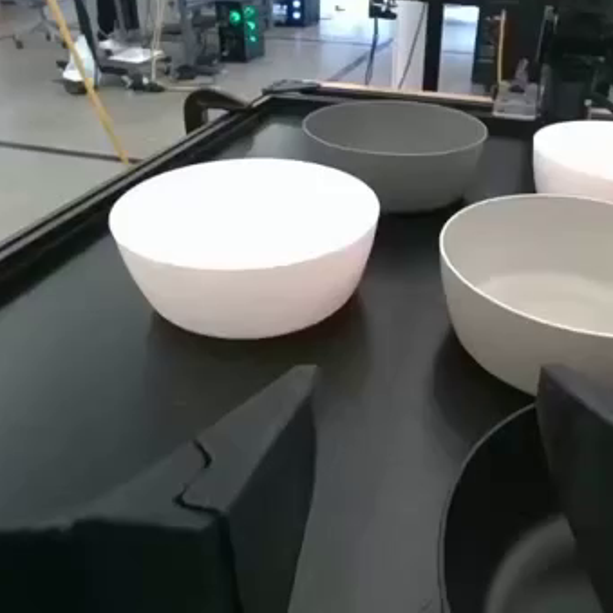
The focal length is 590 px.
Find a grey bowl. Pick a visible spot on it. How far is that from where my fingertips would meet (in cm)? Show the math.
Where the fingertips would meet: at (433, 395), depth ≈ 11.0 cm
Grey bowl: at (416, 132), depth ≈ 58.6 cm
Forward = object depth − fingertip depth = 58.6 − 11.0 = 47.6 cm
Right of the fingertips ≈ 2.8 cm
Down from the fingertips ≈ -18.0 cm
Total distance = √(forward² + right² + down²) = √(47.6² + 2.8² + (-18.0)²) = 51.0 cm
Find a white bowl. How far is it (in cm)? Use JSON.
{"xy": [243, 234], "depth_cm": 42.0}
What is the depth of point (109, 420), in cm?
28.7
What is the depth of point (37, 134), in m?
3.18
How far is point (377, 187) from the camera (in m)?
0.47
